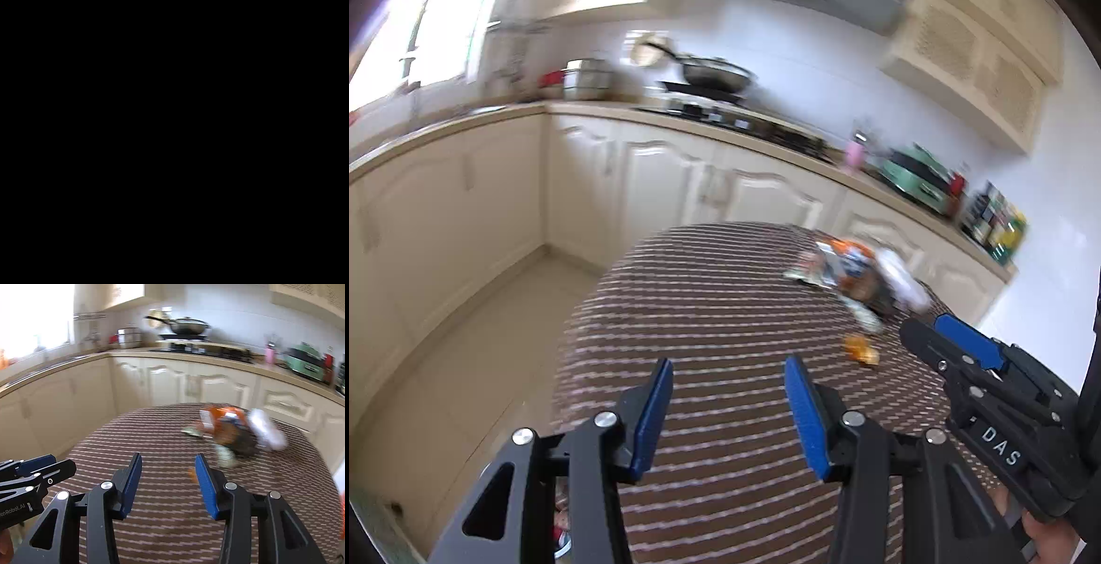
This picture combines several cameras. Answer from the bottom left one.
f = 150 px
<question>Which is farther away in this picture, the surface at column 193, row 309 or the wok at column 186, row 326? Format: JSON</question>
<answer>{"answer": "surface at column 193, row 309"}</answer>
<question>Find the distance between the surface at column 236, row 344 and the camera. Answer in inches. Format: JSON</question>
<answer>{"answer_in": 43.0}</answer>
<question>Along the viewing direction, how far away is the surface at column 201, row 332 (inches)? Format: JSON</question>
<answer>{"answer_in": 39.9}</answer>
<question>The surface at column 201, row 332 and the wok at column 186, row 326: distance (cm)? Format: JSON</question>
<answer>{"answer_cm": 14.3}</answer>
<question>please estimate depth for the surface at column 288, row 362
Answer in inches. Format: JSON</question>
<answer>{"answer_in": 28.9}</answer>
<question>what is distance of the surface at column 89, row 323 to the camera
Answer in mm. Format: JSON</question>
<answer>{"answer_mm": 1310}</answer>
